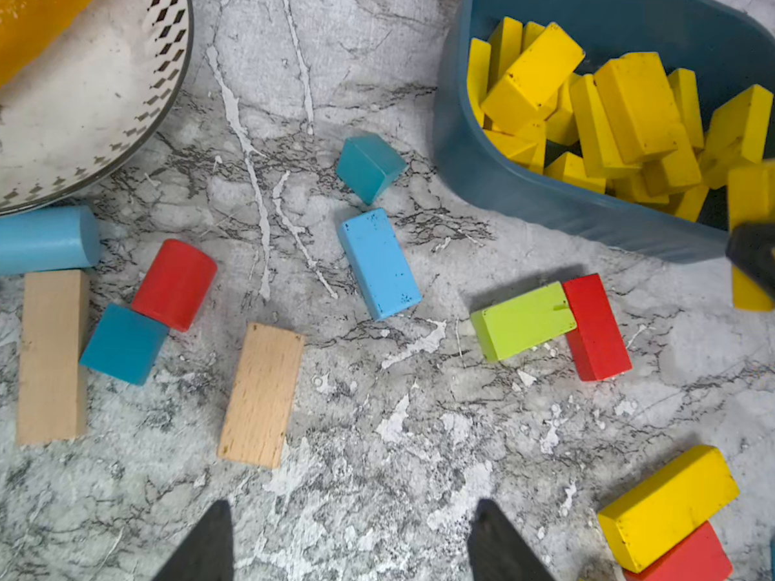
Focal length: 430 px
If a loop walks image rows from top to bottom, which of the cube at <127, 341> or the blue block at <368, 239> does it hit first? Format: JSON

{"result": "the blue block"}

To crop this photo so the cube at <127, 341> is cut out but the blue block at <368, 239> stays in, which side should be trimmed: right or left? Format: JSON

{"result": "left"}

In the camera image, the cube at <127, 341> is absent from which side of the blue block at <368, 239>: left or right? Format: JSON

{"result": "right"}

